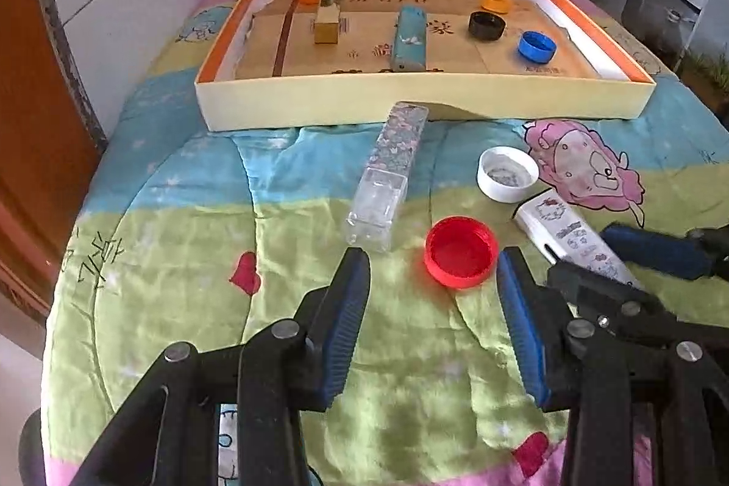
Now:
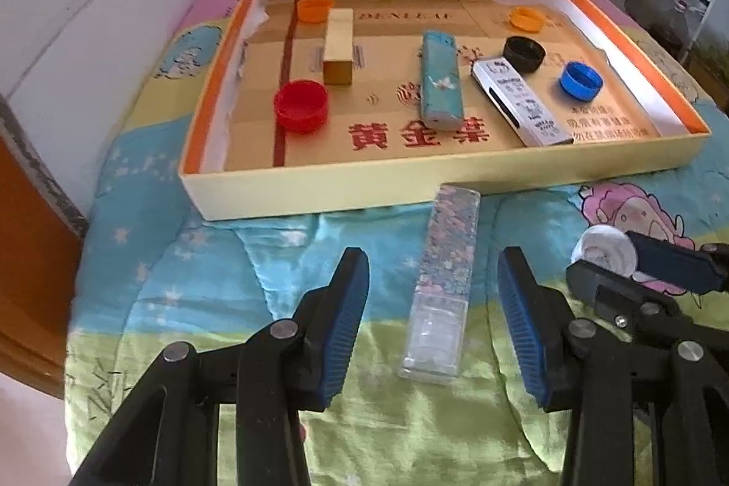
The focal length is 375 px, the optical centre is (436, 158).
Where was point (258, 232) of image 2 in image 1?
[250, 138]
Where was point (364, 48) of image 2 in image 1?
[350, 19]
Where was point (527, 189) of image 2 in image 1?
[475, 119]
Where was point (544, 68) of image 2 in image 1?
[505, 38]
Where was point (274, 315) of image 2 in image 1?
[253, 196]
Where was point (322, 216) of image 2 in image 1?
[302, 129]
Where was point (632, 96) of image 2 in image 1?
[587, 62]
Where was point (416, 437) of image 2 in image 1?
hidden
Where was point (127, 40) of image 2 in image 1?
[154, 9]
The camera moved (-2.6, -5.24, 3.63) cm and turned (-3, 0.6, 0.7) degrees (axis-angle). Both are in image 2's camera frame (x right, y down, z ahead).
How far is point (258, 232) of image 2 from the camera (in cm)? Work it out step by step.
In image 1: (250, 138)
Lens distortion: too large to triangulate
Depth ≈ 15.1 cm
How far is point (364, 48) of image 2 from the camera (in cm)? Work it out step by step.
In image 1: (350, 19)
Lens distortion: too large to triangulate
Depth ≈ 24.2 cm
